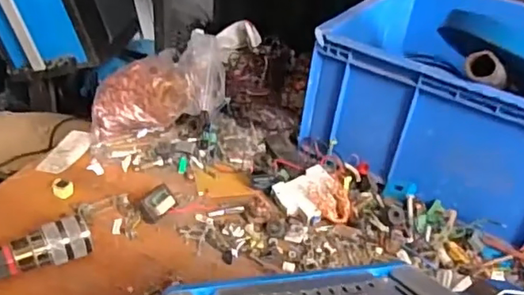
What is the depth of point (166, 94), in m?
0.729
